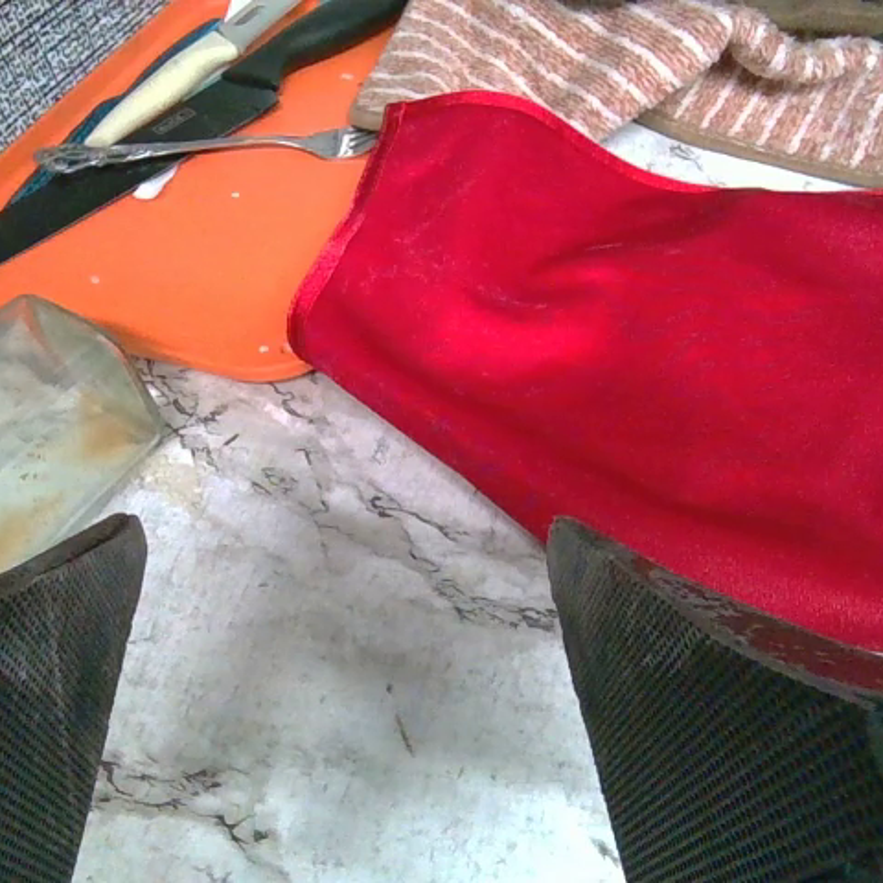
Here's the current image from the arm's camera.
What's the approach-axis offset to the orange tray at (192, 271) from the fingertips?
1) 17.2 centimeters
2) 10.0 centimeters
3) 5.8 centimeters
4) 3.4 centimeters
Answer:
1) 17.2 centimeters
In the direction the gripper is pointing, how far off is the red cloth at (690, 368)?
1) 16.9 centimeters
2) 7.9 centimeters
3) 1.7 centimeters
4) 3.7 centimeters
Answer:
2) 7.9 centimeters
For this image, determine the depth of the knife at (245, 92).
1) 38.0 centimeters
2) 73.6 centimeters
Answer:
1) 38.0 centimeters
